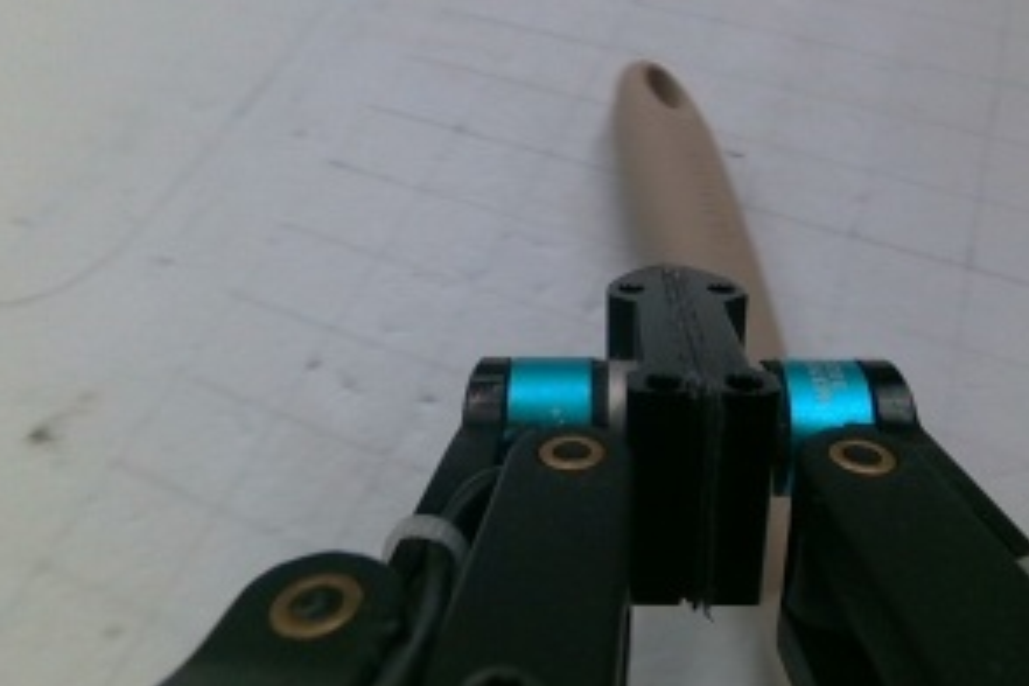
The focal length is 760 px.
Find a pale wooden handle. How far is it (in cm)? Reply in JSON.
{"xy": [680, 194], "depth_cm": 15.8}
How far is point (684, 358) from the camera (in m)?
0.076
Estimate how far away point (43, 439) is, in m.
0.143
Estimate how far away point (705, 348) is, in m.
0.078
